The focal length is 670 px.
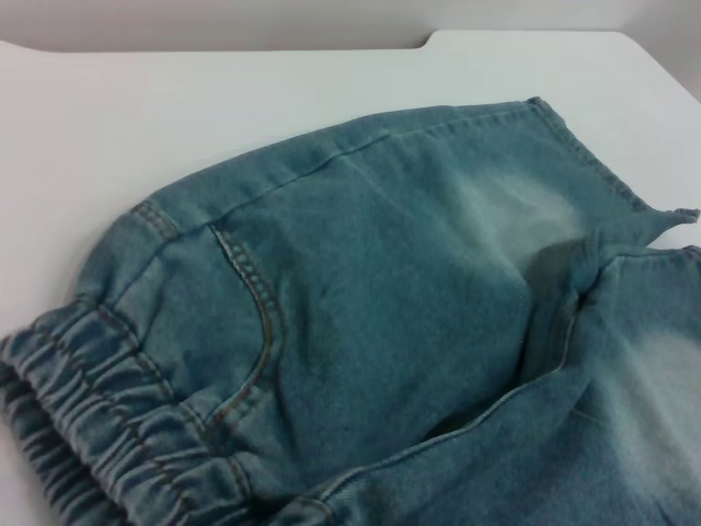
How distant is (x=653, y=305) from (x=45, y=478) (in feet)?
1.30

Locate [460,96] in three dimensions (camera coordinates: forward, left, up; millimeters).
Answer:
(532, -93, 134)

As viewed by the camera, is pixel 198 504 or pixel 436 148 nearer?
pixel 198 504

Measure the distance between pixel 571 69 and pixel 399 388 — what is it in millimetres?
489

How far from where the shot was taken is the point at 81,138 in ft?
1.07

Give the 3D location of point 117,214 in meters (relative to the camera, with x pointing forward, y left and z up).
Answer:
(0.308, 0.103, 0.024)

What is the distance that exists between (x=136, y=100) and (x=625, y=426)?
0.32 meters

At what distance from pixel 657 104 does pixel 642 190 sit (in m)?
0.20

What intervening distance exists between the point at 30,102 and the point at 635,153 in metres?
0.51

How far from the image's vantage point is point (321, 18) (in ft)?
1.60

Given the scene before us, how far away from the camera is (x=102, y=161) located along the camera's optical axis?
0.32 metres

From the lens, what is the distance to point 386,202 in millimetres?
394

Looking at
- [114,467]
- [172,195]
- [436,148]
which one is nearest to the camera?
[114,467]

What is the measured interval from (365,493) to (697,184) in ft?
1.73

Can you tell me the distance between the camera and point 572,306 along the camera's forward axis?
362 mm

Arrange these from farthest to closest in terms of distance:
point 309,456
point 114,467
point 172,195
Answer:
point 172,195, point 309,456, point 114,467

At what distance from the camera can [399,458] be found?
11.09 inches

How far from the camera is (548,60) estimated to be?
2.162 ft

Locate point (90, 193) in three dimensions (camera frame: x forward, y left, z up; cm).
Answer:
(30.8, 11.6, 3.3)

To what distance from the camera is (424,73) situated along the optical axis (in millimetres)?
528

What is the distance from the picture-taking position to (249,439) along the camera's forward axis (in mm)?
254

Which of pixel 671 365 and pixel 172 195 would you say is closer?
pixel 172 195

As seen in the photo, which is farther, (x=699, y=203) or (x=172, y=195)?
(x=699, y=203)
